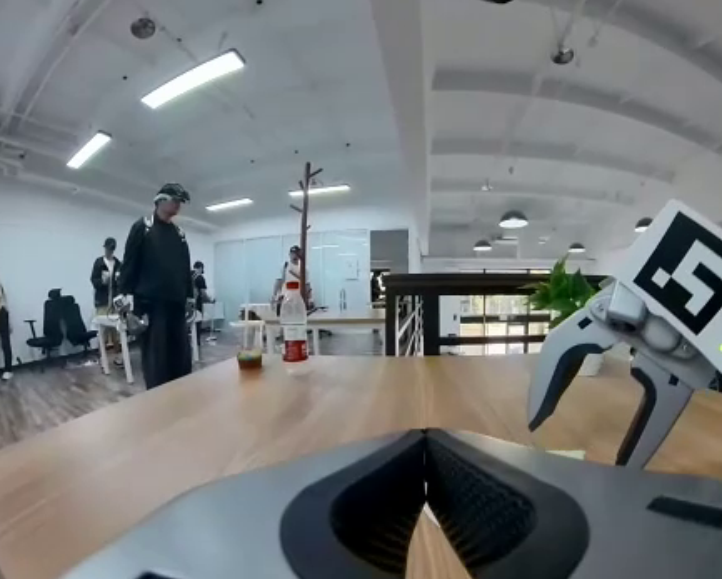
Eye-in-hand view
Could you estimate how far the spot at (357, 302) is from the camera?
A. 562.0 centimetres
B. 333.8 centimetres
A. 562.0 centimetres
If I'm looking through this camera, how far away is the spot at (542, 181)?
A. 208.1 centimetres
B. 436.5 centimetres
B. 436.5 centimetres
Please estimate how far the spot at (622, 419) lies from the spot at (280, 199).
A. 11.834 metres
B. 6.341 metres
B. 6.341 metres
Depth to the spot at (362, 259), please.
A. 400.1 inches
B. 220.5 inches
B. 220.5 inches
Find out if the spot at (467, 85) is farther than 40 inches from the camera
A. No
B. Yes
B. Yes
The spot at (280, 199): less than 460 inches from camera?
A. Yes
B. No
A. Yes
